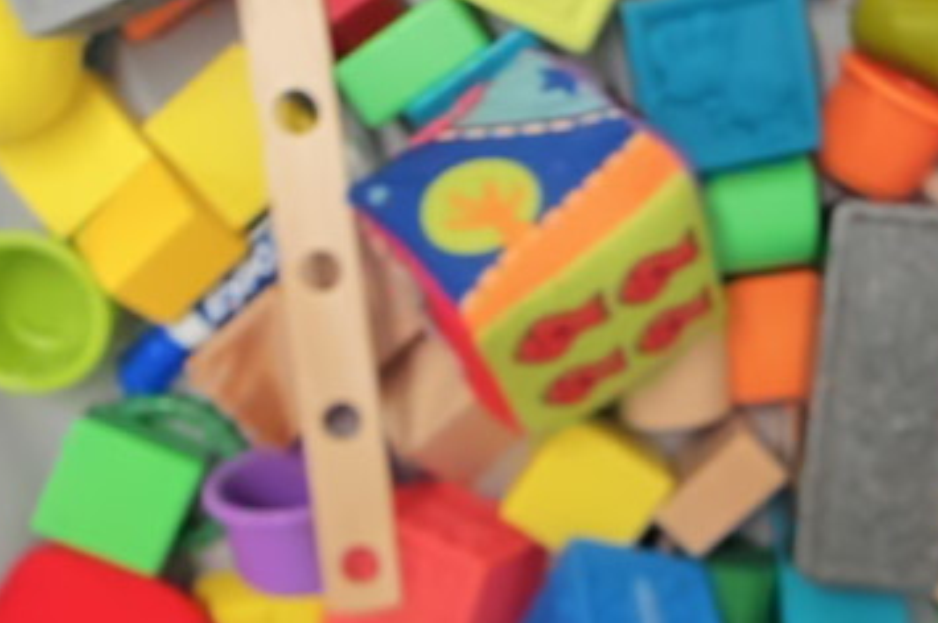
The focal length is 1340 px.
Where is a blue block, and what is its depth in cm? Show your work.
Pixel: (717, 54)
Edges: (638, 94), (814, 57)
Span in pixels = sqrt((814 - 638)**2 + (94 - 57)**2) = 180 px
Real span ~ 5.5 cm
Distance = focal length * real span / span in pixels = 1340 * 5.5 / 180 = 40.9 cm
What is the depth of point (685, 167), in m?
0.38
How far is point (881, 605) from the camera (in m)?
0.49
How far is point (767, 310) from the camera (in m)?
0.47
